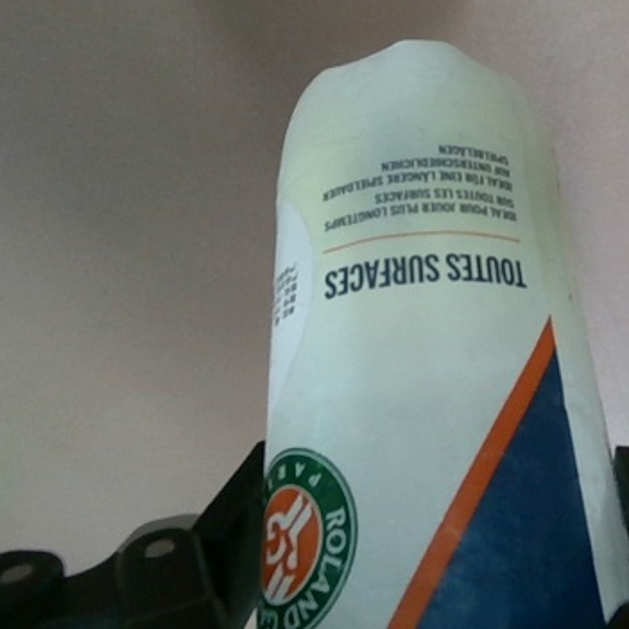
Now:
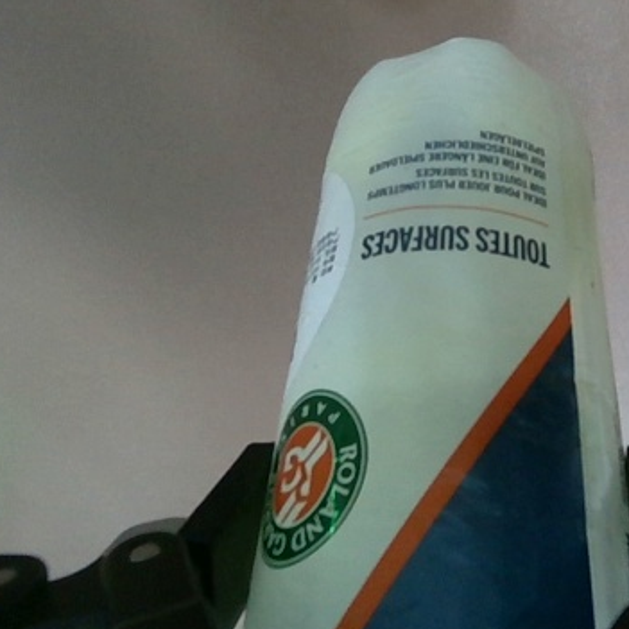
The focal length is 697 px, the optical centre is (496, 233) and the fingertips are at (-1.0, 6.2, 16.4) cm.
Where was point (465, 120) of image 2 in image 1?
[421, 135]
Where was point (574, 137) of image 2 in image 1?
[536, 138]
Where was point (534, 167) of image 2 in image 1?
[499, 178]
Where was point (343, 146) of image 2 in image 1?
[292, 169]
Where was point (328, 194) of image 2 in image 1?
[283, 224]
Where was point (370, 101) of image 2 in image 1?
[316, 118]
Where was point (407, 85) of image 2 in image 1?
[355, 98]
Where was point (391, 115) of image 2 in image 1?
[341, 134]
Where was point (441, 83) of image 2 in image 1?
[392, 94]
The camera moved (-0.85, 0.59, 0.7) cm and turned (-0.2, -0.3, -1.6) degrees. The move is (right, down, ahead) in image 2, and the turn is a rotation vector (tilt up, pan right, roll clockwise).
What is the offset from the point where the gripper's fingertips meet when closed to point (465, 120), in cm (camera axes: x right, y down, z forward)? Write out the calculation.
In image 1: (421, 135)
Lens distortion: small
Corrected for the turn = (421, 135) rotated by (0.2, 0.3, 1.6) degrees = (427, 131)
Shift in x = 427 - 465 = -38 px
Pixels from centre = 427 - 496 = -69 px
Depth = (focal length * move right - pixels from centre * move ahead) / shift = (697 * (-0.85) - (-69) * 0.7) / (-38) = (-592.45 - (-48.3)) / (-38) = -544.15 / (-38) = 14.3 cm
Right of the camera = (x - centre x) * depth / focal length = (465 - 496) * 14.3 / 697 = -0.6 cm
Down from the camera = (y - centre y) * depth / focal length = (120 - 233) * 14.3 / 697 = -2.3 cm
From the fingertips = (right, down, depth) - fingertips = (-0.6, -2.3, 14.3) - (-1.0, 6.2, 16.4) = (0.4, -8.5, -2.1) cm
Is that point where the fingertips would close? no
